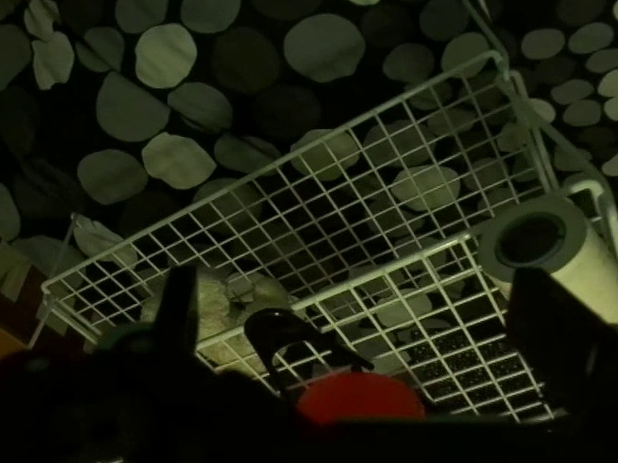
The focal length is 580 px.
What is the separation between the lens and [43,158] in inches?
29.54

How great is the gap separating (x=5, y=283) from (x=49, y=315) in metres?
0.081

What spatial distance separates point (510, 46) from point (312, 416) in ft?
1.569

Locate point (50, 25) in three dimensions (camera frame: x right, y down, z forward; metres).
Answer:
(-0.342, -0.274, 0.731)

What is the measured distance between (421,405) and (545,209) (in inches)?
7.34

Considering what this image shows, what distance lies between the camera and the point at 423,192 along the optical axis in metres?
0.801

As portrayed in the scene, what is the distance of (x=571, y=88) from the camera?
2.358ft

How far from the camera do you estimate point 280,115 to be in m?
0.703

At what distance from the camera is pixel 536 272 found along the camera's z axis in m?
0.160

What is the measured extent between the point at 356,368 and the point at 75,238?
0.528 m

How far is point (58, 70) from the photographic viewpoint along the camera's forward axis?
72.2 cm

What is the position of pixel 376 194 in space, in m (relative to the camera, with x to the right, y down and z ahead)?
(0.089, -0.051, 0.794)

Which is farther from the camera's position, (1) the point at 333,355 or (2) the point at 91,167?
(2) the point at 91,167

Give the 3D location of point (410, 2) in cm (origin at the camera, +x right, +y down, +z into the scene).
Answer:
(10.7, -24.7, 63.6)

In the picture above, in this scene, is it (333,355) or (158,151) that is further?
(158,151)

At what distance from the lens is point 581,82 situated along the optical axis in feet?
2.334

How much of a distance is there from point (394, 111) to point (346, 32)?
0.116 m

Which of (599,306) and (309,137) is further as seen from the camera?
(309,137)

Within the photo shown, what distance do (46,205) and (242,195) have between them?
281 mm

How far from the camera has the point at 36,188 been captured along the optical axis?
76.6 centimetres

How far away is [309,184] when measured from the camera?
2.534ft
